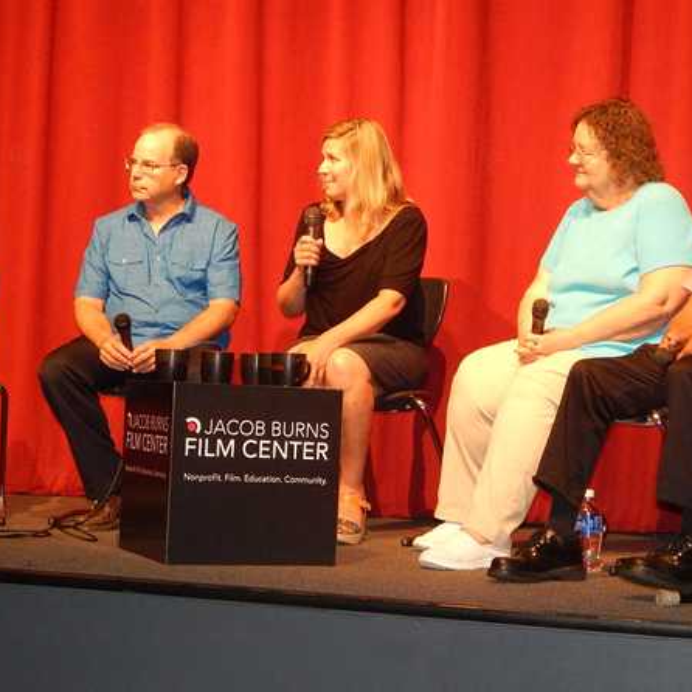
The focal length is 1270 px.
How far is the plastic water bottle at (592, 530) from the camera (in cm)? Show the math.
Endpoints: (590, 488), (590, 573)
Real span: about 24.2 cm
Span in pixels = 573 - 488 = 85 px
Distance from the camera = focal length * real span / span in pixels = 1270 * 24.2 / 85 = 361.6 cm
